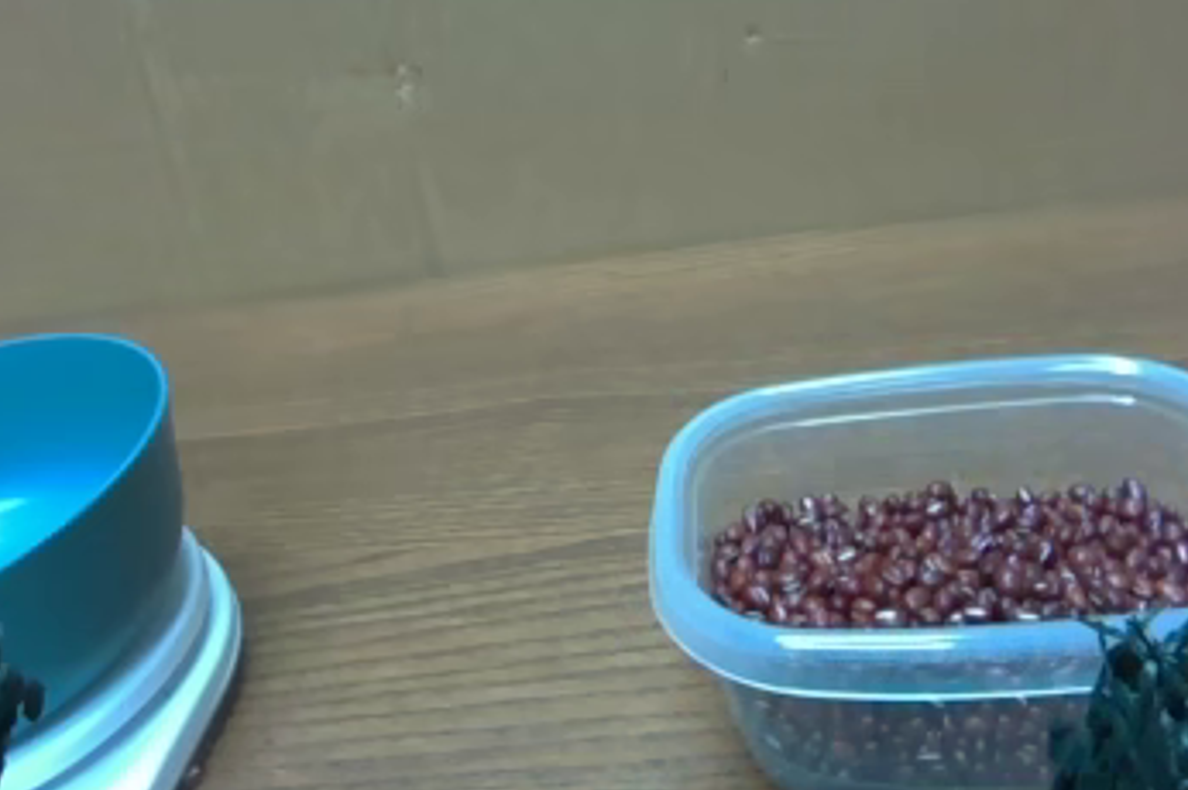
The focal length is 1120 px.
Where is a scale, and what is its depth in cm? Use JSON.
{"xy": [97, 771], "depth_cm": 32.0}
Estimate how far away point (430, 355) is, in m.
0.57
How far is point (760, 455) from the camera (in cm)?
34.1
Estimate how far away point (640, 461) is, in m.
0.45
